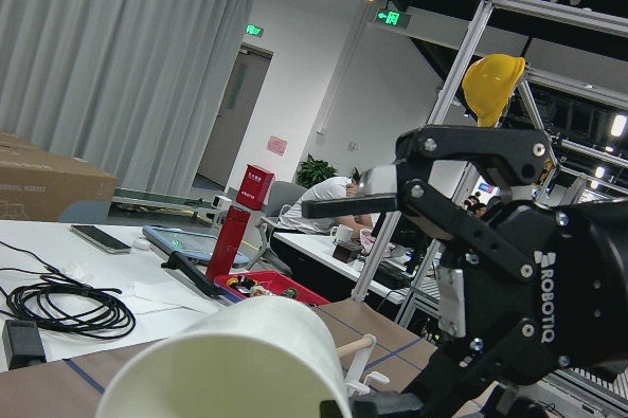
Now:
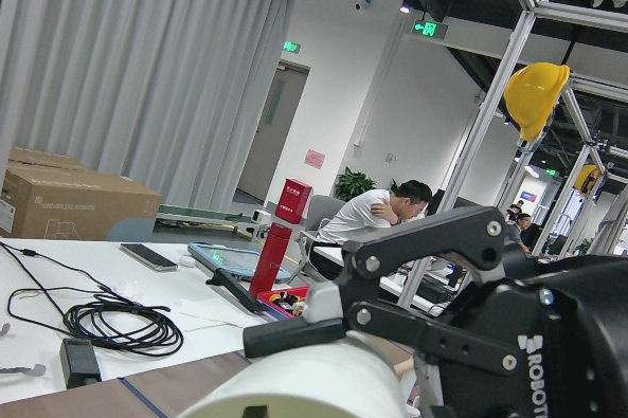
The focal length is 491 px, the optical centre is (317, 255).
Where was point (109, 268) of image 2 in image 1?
[58, 249]
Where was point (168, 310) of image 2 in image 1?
[120, 292]
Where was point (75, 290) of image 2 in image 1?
[21, 271]
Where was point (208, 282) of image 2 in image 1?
[163, 265]
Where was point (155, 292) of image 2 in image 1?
[106, 274]
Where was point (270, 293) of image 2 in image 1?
[227, 277]
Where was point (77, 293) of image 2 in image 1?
[23, 274]
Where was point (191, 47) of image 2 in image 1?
[149, 25]
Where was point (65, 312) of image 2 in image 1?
[8, 293]
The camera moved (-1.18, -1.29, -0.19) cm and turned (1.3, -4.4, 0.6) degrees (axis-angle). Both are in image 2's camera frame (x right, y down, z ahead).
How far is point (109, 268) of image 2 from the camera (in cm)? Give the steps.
In image 1: (58, 249)
Lens distortion: small
With the camera's turn undone = (58, 249) rotated by (-1.3, 4.4, -0.6) degrees = (104, 263)
Parallax in x = 104 − 109 = -5 px, too small to triangulate
Depth by eye ≈ 123.4 cm
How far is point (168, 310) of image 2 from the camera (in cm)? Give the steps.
In image 1: (120, 292)
Lens distortion: small
With the camera's turn undone = (120, 292) rotated by (-1.3, 4.4, -0.6) degrees = (163, 304)
Parallax in y = 304 − 310 = -6 px, too small to triangulate
Depth by eye ≈ 111.9 cm
